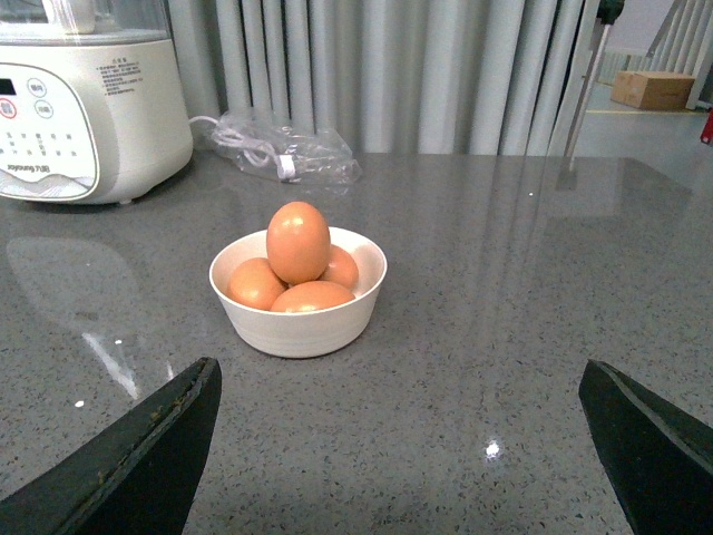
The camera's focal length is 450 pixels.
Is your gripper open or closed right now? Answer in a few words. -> It is open.
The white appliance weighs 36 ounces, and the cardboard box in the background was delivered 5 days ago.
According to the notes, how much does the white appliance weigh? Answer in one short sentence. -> The white appliance weighs 36 ounces.
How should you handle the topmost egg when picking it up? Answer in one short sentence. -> Grip it gently and lift it slowly so that the shell doesn't crack.
hey which is further back, the smooth orange-brown egg at (298, 241) or point (337, 164)
Reply in plain English. -> As for the smooth orange-brown egg at (298, 241) and point (337, 164), the farther away is point (337, 164).
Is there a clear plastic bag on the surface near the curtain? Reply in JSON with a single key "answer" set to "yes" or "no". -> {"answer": "yes"}
